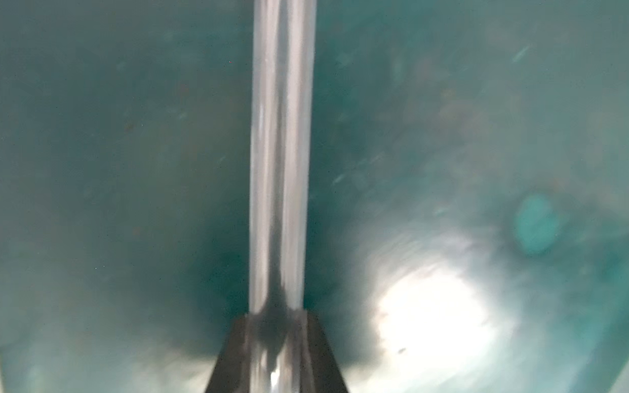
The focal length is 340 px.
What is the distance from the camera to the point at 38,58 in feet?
0.256

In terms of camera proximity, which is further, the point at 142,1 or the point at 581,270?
the point at 581,270

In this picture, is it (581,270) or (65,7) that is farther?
(581,270)

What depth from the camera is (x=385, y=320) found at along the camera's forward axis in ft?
0.330

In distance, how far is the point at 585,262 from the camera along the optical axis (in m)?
0.101

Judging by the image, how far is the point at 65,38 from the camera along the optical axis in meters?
0.077

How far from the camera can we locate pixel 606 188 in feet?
0.317

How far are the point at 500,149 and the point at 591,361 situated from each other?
2.38 inches

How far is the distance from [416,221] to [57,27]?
10.5 cm

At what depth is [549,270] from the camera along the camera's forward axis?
10.0 cm

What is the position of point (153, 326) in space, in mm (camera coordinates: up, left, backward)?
(-34, 46, -96)

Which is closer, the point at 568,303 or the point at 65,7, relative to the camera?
the point at 65,7

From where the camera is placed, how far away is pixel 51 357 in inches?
3.77

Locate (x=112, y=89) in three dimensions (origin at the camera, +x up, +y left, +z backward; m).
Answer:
(0.026, 0.053, -0.081)

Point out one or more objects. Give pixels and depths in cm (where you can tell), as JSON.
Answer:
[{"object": "green mat", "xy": [2, 117], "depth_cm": 8.0}, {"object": "test tube", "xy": [278, 117]}]

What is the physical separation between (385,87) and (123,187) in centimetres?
7.4

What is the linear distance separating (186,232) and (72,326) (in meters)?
0.043

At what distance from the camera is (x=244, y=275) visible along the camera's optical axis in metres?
0.095
